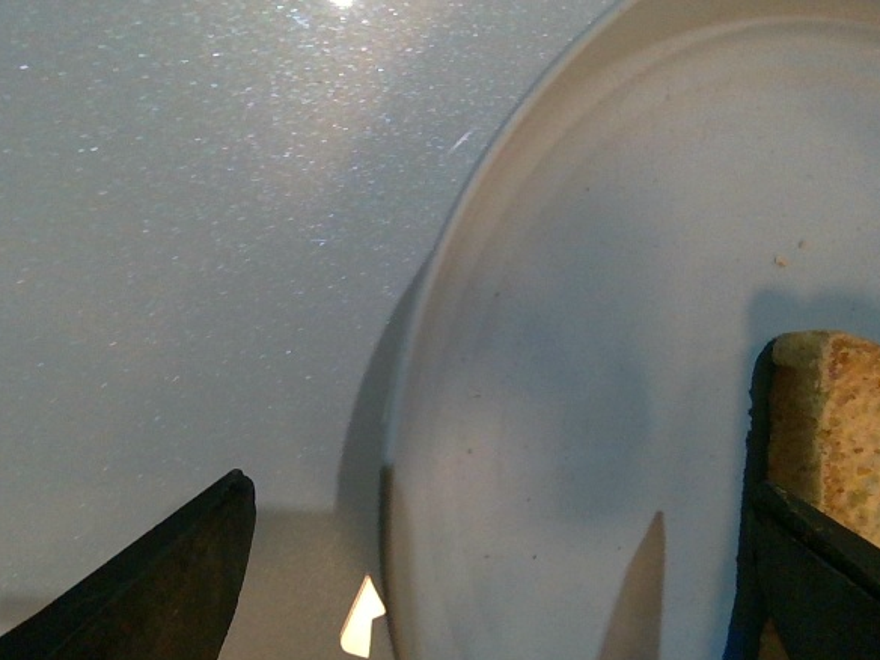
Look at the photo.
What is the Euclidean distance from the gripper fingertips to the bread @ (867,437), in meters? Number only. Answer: 0.073
